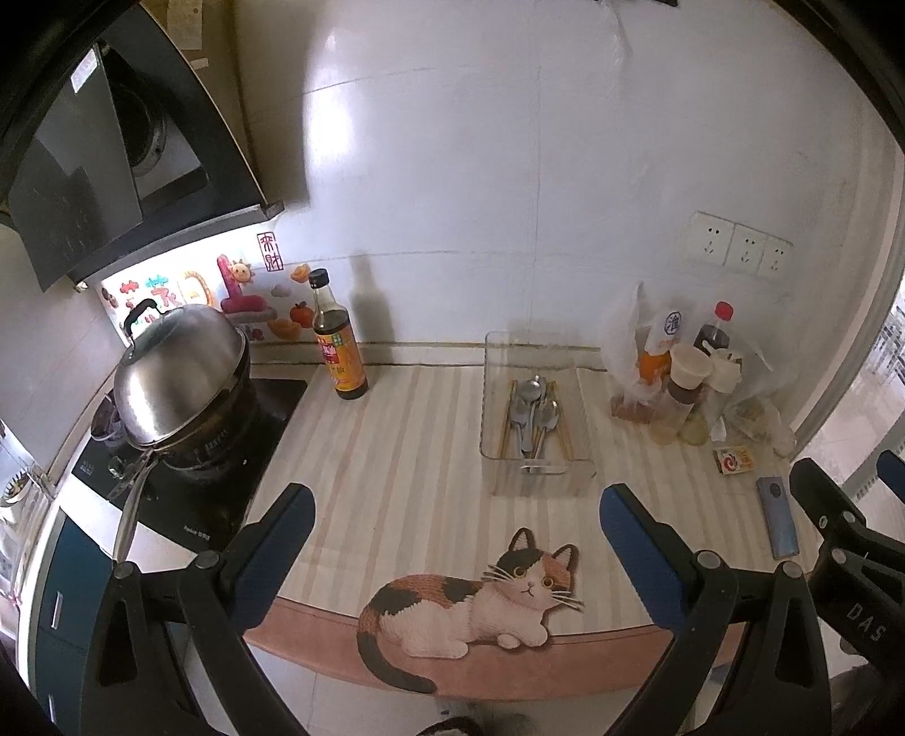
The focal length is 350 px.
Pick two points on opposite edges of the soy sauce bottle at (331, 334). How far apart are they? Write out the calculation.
True span ~ 5.9 cm
Edge pixels: (317, 338), (352, 329)
Span in the image = sqrt((352 - 317)**2 + (338 - 329)**2) = 36 px
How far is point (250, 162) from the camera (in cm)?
39.0
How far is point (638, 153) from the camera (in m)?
0.36
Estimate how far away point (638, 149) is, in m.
0.36
